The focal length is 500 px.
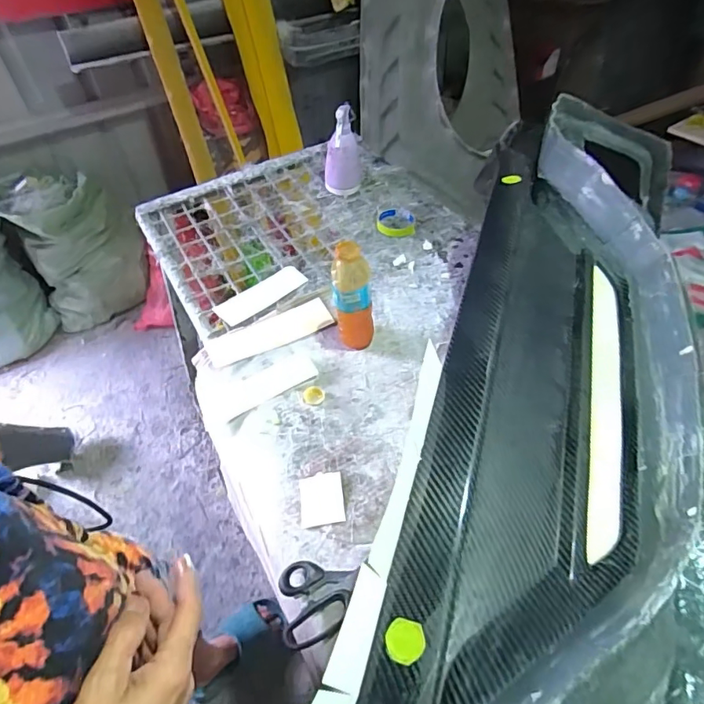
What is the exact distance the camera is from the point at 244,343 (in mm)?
877

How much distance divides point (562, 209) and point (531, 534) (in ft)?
1.390

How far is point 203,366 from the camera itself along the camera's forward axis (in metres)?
0.866

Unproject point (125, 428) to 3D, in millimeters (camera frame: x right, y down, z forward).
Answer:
(-772, 260, 1685)

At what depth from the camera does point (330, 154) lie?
43.02 inches

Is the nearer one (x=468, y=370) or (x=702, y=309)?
(x=468, y=370)

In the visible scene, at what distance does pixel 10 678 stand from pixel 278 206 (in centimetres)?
100.7

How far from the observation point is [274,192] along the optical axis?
1.175 meters

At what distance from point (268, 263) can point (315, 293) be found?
0.519 feet

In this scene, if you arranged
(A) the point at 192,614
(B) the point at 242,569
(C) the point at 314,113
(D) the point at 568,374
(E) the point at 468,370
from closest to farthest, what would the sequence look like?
(A) the point at 192,614 < (E) the point at 468,370 < (D) the point at 568,374 < (B) the point at 242,569 < (C) the point at 314,113

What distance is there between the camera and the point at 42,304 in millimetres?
1985

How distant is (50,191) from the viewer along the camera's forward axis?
5.663 feet

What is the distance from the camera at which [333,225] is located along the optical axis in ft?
3.617

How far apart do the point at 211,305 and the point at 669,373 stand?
2.499 ft

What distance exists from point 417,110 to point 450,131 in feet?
0.522

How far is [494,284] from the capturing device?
0.505 metres

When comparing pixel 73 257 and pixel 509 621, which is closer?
pixel 509 621

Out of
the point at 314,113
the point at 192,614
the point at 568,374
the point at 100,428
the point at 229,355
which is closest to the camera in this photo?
the point at 192,614

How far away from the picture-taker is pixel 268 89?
6.019 feet

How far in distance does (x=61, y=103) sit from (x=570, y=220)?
77.87 inches

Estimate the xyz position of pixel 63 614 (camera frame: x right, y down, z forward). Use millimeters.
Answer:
(-195, 177, 340)

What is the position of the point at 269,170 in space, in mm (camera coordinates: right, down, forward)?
(-207, -454, 1219)

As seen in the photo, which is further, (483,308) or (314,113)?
(314,113)
